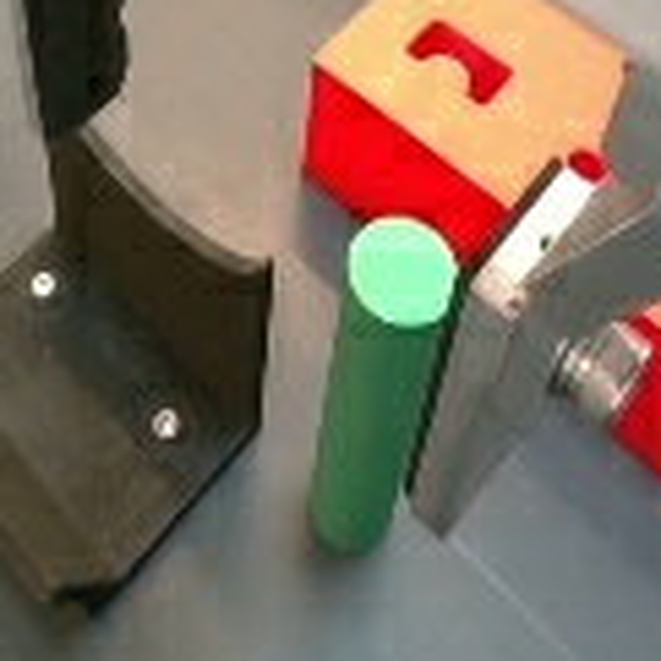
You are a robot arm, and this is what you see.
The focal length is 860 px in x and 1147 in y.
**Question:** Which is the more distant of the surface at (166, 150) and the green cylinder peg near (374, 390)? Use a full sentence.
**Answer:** Looking at the surface at (166, 150) and the green cylinder peg near (374, 390), the one further back is the surface at (166, 150).

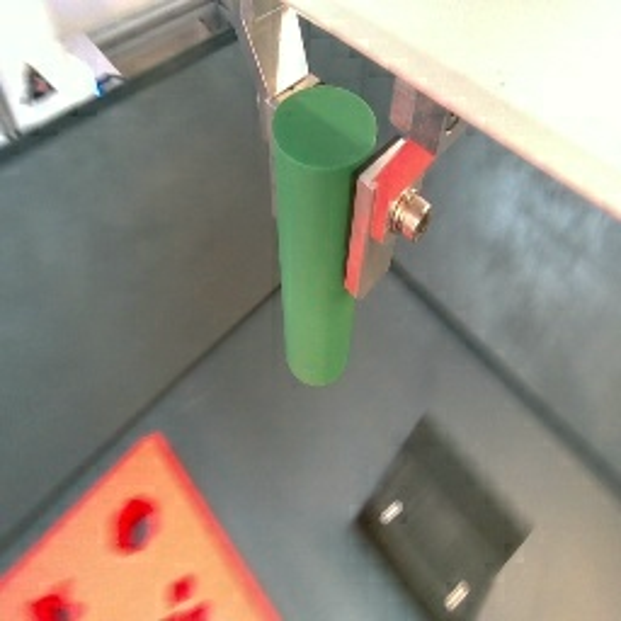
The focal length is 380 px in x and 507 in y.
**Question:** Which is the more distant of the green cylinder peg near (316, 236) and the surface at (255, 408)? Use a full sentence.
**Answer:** Looking at the green cylinder peg near (316, 236) and the surface at (255, 408), the one further back is the surface at (255, 408).

